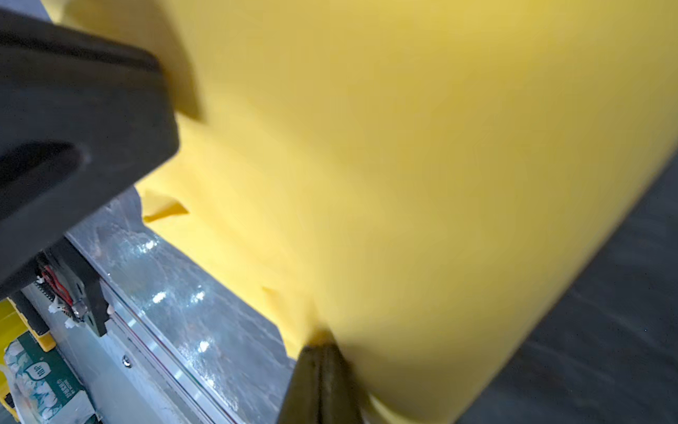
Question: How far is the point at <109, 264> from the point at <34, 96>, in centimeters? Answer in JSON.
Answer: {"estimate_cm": 18.7}

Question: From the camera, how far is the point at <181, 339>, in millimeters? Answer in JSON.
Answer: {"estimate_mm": 182}

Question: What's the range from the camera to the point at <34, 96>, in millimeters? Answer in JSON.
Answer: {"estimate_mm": 45}

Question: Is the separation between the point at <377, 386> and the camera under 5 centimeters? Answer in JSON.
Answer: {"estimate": false}

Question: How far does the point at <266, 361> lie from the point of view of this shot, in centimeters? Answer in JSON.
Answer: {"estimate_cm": 13.3}

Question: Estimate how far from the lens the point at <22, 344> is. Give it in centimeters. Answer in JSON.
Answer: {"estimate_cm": 54.0}

